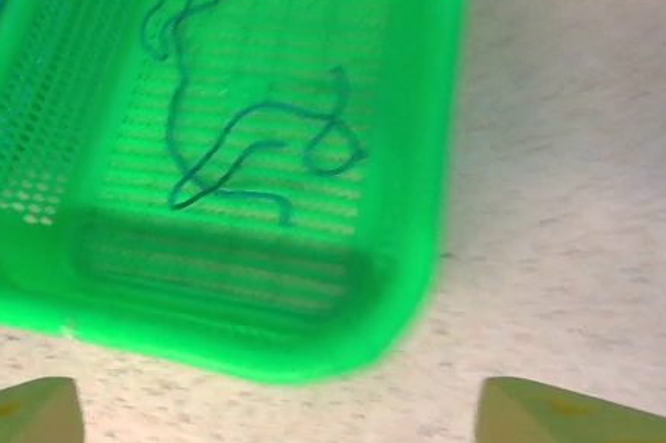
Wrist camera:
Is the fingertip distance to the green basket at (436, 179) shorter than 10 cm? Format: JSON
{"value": false}

